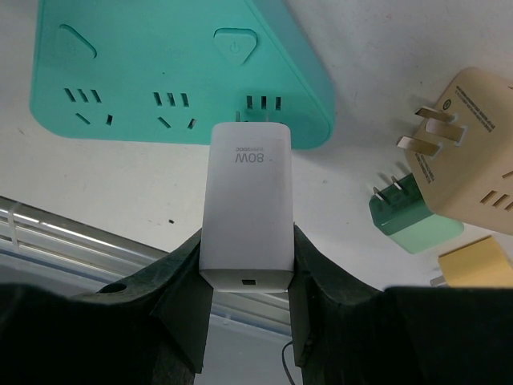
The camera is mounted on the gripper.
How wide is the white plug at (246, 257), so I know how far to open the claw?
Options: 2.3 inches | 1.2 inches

1.2 inches

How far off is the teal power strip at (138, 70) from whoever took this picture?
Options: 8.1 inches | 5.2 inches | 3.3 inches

5.2 inches

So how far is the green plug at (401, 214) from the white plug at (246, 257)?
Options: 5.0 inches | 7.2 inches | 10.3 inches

5.0 inches

